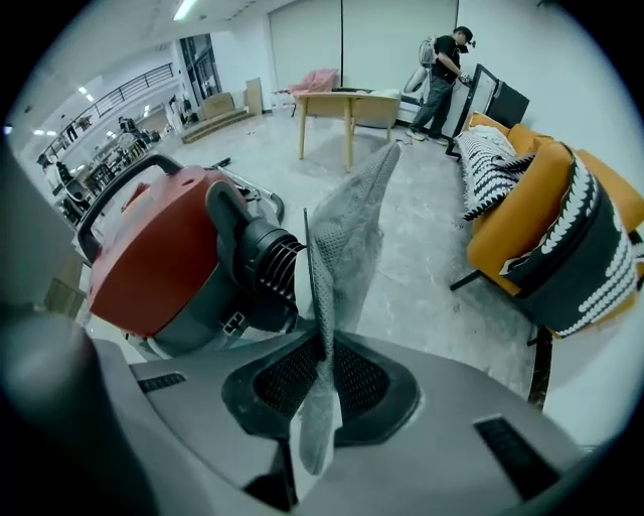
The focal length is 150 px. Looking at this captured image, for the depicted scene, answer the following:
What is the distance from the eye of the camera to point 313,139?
130.7cm

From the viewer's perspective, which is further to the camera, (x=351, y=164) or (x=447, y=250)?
(x=351, y=164)

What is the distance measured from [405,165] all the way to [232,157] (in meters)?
1.560

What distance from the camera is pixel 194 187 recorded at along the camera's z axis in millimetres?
90

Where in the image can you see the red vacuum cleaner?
[151,252]

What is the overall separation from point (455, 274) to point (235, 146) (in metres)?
2.299

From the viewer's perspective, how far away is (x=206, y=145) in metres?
1.746

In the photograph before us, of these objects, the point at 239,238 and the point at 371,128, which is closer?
the point at 239,238

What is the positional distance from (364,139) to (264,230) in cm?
177.7

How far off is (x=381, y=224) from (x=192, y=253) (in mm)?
689

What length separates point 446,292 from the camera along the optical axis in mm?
474

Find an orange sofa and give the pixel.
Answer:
(527,210)

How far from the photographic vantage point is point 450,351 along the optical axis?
1.212 ft

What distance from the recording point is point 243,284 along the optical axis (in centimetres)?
12.2

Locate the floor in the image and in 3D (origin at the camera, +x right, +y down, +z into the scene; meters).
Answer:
(423,232), at (0.471, -0.129, 0.625)

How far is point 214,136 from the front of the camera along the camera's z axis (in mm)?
2063

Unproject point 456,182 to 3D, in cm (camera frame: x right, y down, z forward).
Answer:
(105.5, -60.5, 88.6)

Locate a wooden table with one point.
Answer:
(347, 106)

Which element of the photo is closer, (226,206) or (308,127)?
(226,206)

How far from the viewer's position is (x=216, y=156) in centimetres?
131.9

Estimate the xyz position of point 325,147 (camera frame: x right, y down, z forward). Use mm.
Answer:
(37, -985, 1159)
